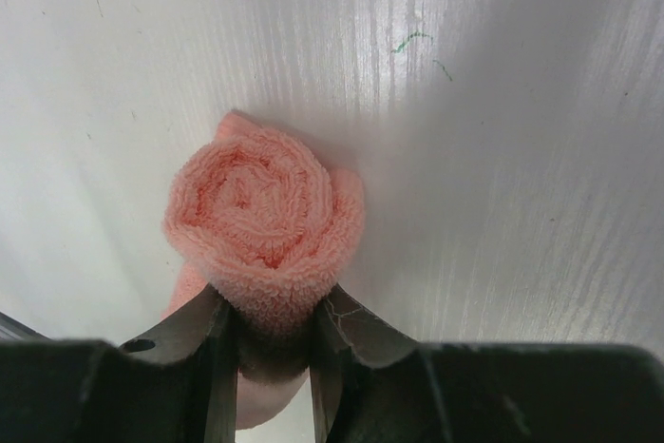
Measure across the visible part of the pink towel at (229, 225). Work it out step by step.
Actual span ≈ 5.7 cm
Edge pixels: (169, 202), (339, 269)
Span in pixels = √((339 − 169)² + (269 − 202)²) = 183 px
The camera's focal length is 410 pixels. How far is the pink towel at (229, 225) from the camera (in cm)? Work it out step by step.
Depth = focal length × actual span ÷ span in pixels = 410 × 5.7 ÷ 183 = 12.8 cm
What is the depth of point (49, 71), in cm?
20.0
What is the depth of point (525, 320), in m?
0.137
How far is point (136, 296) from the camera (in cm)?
28.4
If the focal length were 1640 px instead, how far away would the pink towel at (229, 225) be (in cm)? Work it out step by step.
Depth = focal length × actual span ÷ span in pixels = 1640 × 5.7 ÷ 183 = 51.1 cm
